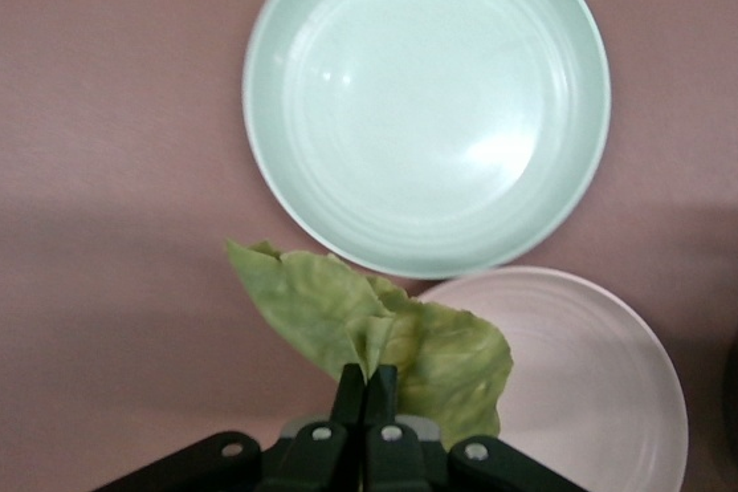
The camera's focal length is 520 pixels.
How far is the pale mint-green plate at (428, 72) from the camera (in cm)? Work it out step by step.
Physical size ≈ 19.9 cm
Opposite edges: (244, 93), (608, 93)
Apparent size = 608 − 244 = 364 px
Distance = focal length × physical size / apparent size = 520 × 19.9 / 364 = 28.4 cm
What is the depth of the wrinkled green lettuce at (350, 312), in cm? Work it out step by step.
Physical size ≈ 9.5 cm
Opposite edges: (244, 246), (496, 403)
Apparent size = √((496 − 244)² + (403 − 246)²) = 297 px
Distance = focal length × physical size / apparent size = 520 × 9.5 / 297 = 16.6 cm
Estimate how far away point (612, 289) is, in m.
0.311
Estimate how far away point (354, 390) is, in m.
0.143
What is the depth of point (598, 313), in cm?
29.6
